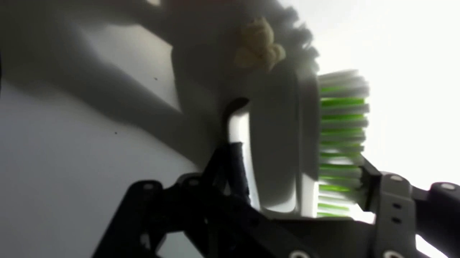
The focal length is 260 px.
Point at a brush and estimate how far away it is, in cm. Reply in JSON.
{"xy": [276, 143], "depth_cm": 15.4}
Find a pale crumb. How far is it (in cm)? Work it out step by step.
Pixel: (260, 46)
Opposite edges: (243, 28), (268, 70)
Size in pixels = √((268 − 243)² + (70 − 28)²) = 49 px
True size ≈ 2.4 cm
Depth = focal length × true size / size in pixels = 260 × 2.4 / 49 = 12.7 cm
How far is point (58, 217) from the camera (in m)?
0.167
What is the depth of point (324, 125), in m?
0.130
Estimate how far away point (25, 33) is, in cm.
12.5
